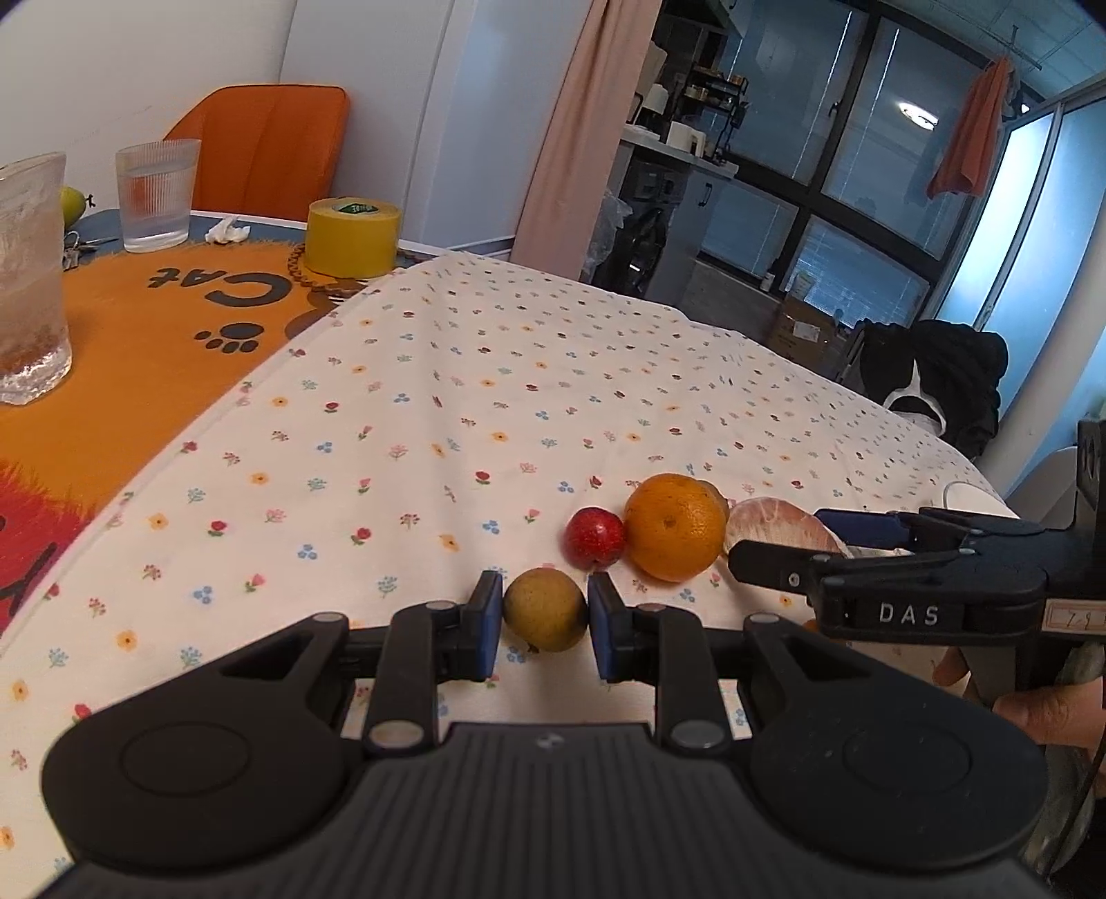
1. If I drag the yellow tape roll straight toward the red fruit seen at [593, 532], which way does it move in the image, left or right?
right
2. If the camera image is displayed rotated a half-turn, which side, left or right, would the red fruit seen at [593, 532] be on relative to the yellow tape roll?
left
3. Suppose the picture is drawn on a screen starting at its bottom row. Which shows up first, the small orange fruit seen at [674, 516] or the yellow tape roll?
the small orange fruit
